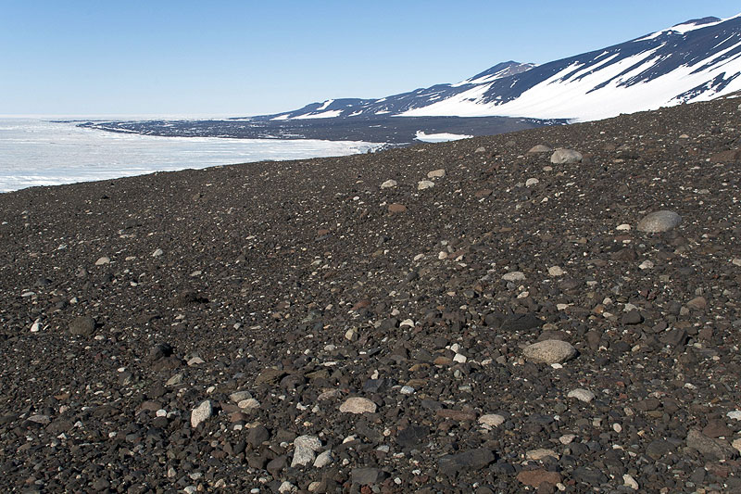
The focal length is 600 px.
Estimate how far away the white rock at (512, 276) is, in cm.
457.4
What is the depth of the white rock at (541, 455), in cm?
267.2
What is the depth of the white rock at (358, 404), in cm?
318.4
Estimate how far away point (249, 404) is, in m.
3.30
